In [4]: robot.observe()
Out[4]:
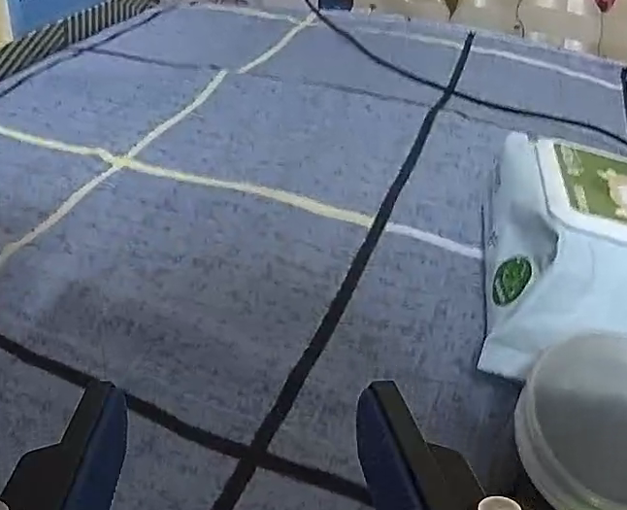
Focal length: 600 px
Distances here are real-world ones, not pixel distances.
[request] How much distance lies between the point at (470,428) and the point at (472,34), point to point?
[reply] 472 millimeters
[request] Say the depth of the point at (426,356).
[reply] 252 millimeters
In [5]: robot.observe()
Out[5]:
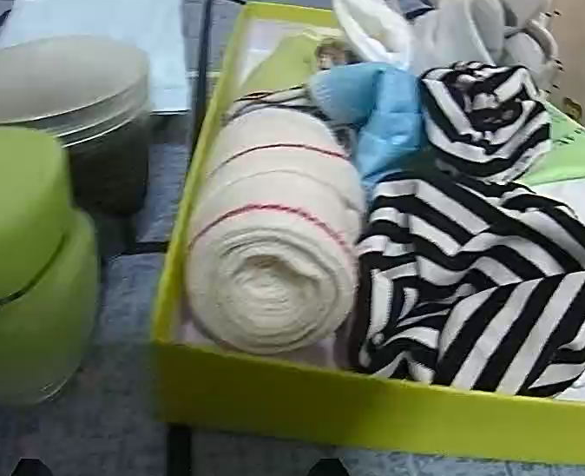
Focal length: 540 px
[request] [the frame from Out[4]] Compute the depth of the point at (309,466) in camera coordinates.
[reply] 207 millimeters
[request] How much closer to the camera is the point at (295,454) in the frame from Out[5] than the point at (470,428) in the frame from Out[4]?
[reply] 95 millimeters
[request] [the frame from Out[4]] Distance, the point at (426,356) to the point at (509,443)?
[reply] 54 millimeters
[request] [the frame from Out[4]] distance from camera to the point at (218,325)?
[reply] 260 millimeters
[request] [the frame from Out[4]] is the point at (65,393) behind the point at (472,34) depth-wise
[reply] no
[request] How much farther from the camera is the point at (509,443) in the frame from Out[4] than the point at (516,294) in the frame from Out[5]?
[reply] 89 millimeters
